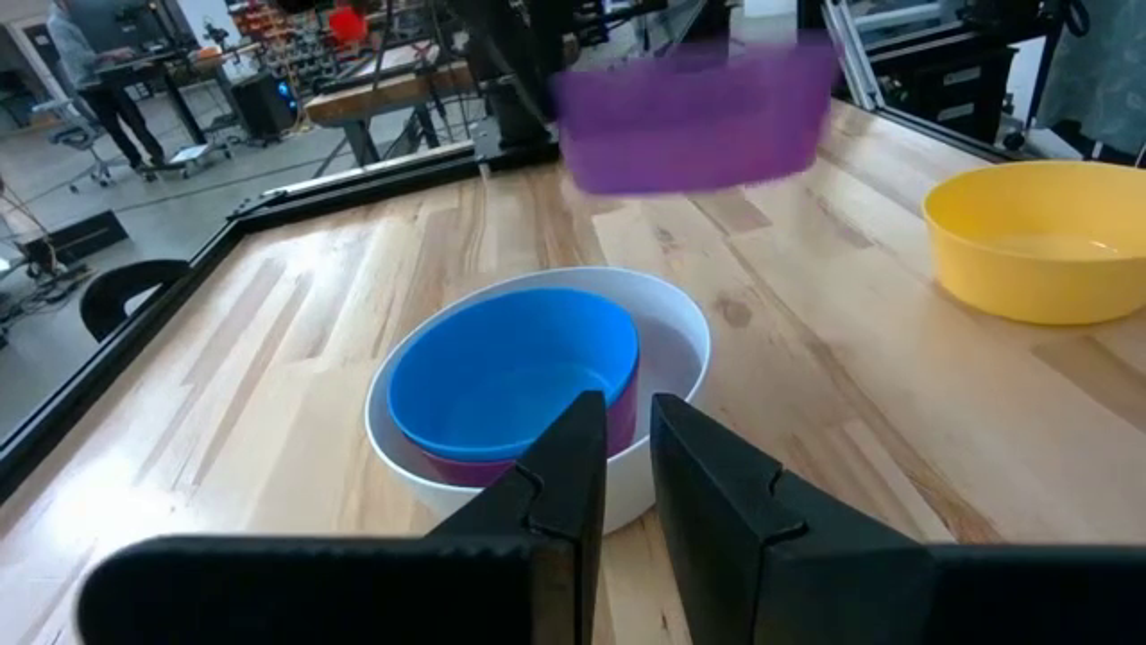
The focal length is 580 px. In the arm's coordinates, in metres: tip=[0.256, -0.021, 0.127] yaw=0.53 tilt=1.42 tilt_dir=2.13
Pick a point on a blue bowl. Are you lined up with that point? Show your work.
Blue bowl: at (511, 366)
Going straight down, the gripper lands: below the picture
Gap right in the picture: about -0.071 m
Gap up in the picture: about 0.201 m
Picture right, in the arm's axes = (cos(yaw), sin(yaw)) = (cos(0.53), sin(0.53)) = (0.863, 0.506)
Picture up, in the arm's axes = (-sin(yaw), cos(yaw)) = (-0.506, 0.863)
Move = gap right * picture right + gap up * picture up = -0.071 * (0.863, 0.506) + 0.201 * (-0.506, 0.863) = (-0.163, 0.138) m
Goal = tip + move = (0.256, -0.021) + (-0.163, 0.138) = (0.093, 0.117) m
Distance to move = sqrt((-0.163)^2 + 0.138^2) = 0.214 m
Lined up (within 0.02 m)? 0.214 >= 0.02, so no
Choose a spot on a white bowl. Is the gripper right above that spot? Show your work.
White bowl: at (677, 366)
Going straight down, the gripper lands: below the picture
Gap right in the picture: about 0.021 m
Gap up in the picture: about 0.165 m
Picture right, in the arm's axes = (cos(yaw), sin(yaw)) = (cos(0.53), sin(0.53)) = (0.863, 0.506)
Picture up, in the arm's axes = (-sin(yaw), cos(yaw)) = (-0.506, 0.863)
Move = gap right * picture right + gap up * picture up = 0.021 * (0.863, 0.506) + 0.165 * (-0.506, 0.863) = (-0.065, 0.153) m
Goal = tip + move = (0.256, -0.021) + (-0.065, 0.153) = (0.191, 0.132) m
Distance to move = sqrt((-0.065)^2 + 0.153^2) = 0.166 m
Lined up (within 0.02 m)? 0.166 >= 0.02, so no
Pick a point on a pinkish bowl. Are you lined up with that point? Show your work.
Pinkish bowl: at (470, 470)
Going straight down, the gripper lands: below the picture
Gap right in the picture: about -0.073 m
Gap up in the picture: about 0.095 m
Picture right, in the arm's axes = (cos(yaw), sin(yaw)) = (cos(0.53), sin(0.53)) = (0.863, 0.506)
Picture up, in the arm's axes = (-sin(yaw), cos(yaw)) = (-0.506, 0.863)
Move = gap right * picture right + gap up * picture up = -0.073 * (0.863, 0.506) + 0.095 * (-0.506, 0.863) = (-0.111, 0.045) m
Goal = tip + move = (0.256, -0.021) + (-0.111, 0.045) = (0.145, 0.024) m
Distance to move = sqrt((-0.111)^2 + 0.045^2) = 0.120 m
Lined up (within 0.02 m)? 0.120 >= 0.02, so no
